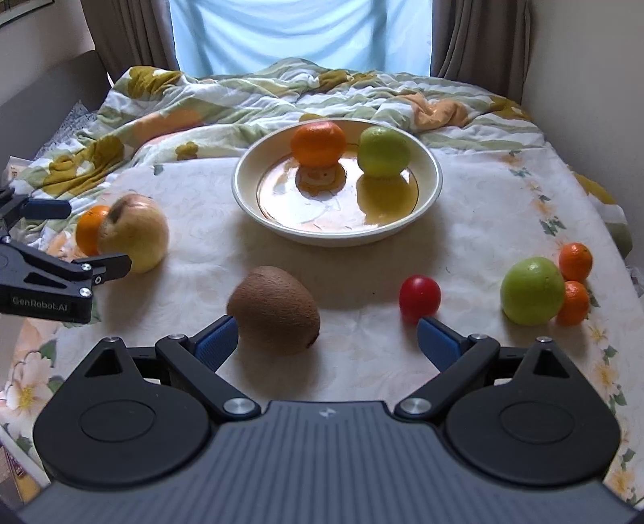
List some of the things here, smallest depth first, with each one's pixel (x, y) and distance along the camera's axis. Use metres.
green apple: [532, 290]; 0.163 m
orange tangerine: [575, 307]; 0.164 m
brown kiwi fruit: [273, 311]; 0.169 m
red cherry tomato: [420, 295]; 0.185 m
orange tangerine: [575, 259]; 0.191 m
pale yellow pomegranate: [135, 226]; 0.202 m
orange tangerine: [88, 225]; 0.223 m
green apple: [383, 152]; 0.261 m
floral blanket: [507, 197]; 0.278 m
orange tangerine: [320, 143]; 0.283 m
white bowl: [267, 151]; 0.311 m
gray curtain: [484, 44]; 0.948 m
light blue curtain: [211, 37]; 1.162 m

